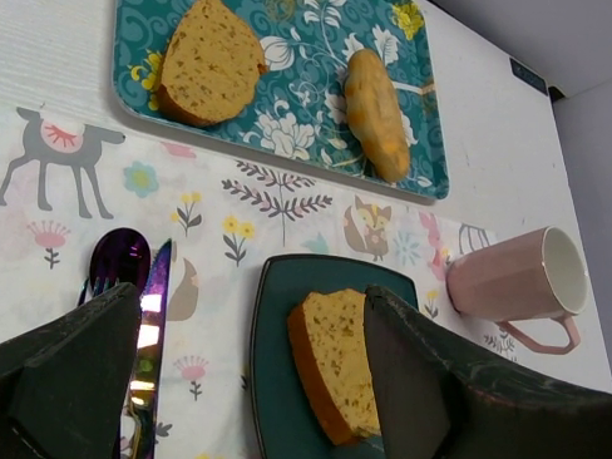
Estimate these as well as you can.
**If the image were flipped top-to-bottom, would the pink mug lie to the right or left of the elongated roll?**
right

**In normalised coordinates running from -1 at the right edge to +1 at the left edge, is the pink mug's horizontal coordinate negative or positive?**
negative

